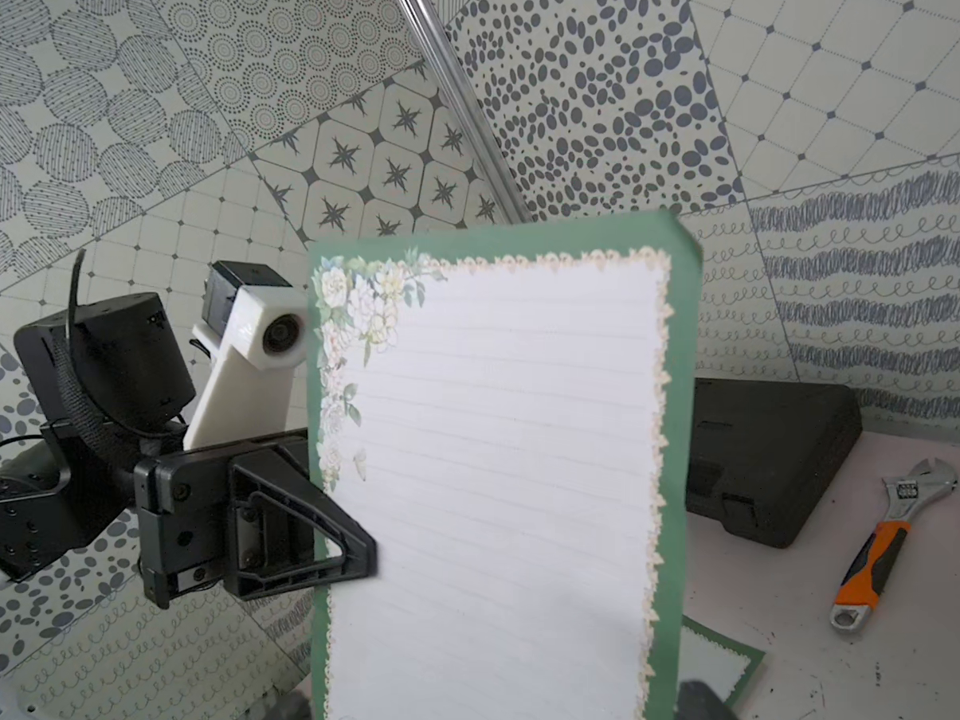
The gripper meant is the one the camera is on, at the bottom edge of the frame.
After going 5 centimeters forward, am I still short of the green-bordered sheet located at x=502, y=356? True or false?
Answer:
true
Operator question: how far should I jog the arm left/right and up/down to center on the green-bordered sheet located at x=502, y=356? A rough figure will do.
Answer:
right 0 centimeters, then up 2 centimeters
